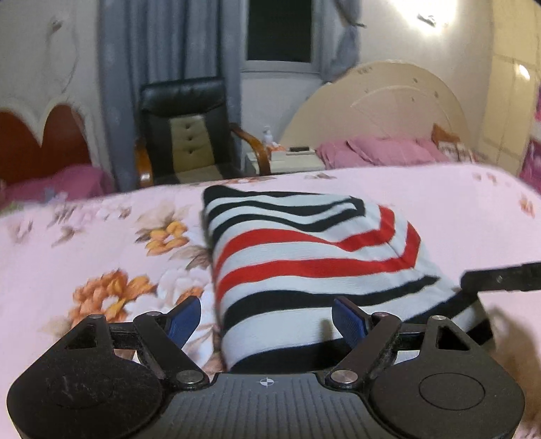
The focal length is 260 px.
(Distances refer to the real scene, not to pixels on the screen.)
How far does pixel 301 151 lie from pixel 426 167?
3.841 feet

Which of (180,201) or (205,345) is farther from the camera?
(180,201)

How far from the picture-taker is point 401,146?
165.6 cm

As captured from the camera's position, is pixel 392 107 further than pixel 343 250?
Yes

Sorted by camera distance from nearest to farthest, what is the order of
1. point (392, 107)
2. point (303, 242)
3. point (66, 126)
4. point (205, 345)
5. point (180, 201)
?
point (205, 345) → point (303, 242) → point (180, 201) → point (66, 126) → point (392, 107)

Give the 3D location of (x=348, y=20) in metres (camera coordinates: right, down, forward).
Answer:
(0.484, -1.258, 1.262)

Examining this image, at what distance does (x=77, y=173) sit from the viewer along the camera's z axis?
3.931 feet

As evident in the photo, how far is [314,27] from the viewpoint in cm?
138.2

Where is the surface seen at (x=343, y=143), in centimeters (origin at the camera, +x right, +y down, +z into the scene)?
(48.5, -51.0, 168.0)

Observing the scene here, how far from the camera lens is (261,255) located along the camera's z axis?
21.1 centimetres

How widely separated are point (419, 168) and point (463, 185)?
0.115 m

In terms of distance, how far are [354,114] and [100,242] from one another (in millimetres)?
1724

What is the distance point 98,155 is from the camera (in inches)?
51.47

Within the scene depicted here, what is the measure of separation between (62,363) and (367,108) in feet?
6.264

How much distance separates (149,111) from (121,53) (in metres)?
0.433

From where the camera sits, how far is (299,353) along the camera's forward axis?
0.143 meters

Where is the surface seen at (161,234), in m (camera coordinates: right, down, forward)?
(-0.135, 0.018, 0.310)

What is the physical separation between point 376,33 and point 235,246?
1873 mm

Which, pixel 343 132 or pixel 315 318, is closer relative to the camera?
pixel 315 318

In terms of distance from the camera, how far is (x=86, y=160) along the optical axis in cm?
127.9

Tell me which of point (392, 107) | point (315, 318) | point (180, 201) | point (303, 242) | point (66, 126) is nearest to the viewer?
point (315, 318)

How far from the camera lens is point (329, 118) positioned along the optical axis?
5.308ft

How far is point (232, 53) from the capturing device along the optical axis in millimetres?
1209
